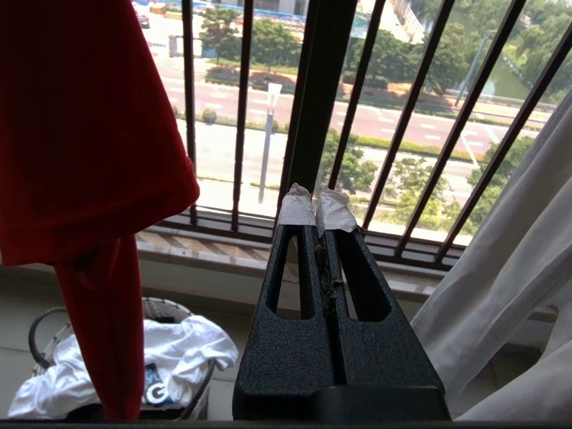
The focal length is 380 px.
estimated depth of pixel column 189, row 329: 79 cm.
pixel column 310, row 108/pixel column 0, row 329 closer to camera: Pixel column 310, row 108.
pixel column 196, row 358 z distance from camera: 74 cm.
